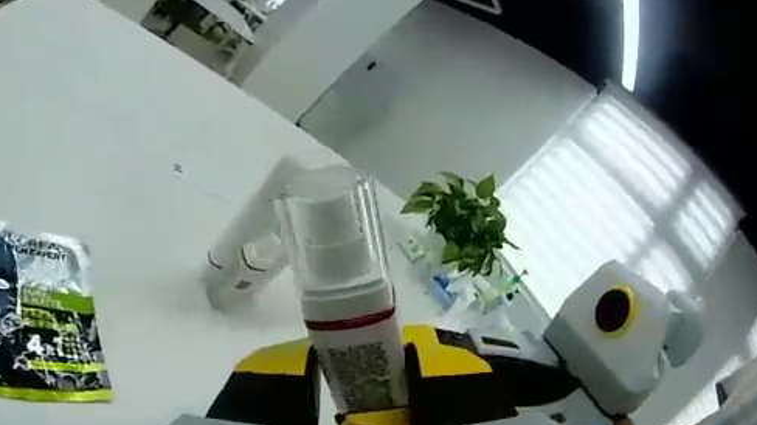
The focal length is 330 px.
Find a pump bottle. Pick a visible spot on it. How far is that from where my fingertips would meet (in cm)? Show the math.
Where the fingertips would meet: pixel (350, 316), depth ≈ 12.4 cm
Pump bottle: pixel (340, 295), depth ≈ 8.7 cm
Ahead = object depth − fingertip depth = 8.7 − 12.4 = -3.7 cm
Right of the fingertips ≈ -0.2 cm
Down from the fingertips ≈ -2.2 cm
Total distance = √(ahead² + right² + down²) = √((-3.7)² + (-0.2)² + (-2.2)²) = 4.3 cm
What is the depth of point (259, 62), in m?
2.51
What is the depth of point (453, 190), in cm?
108.0
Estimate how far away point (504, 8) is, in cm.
273.7
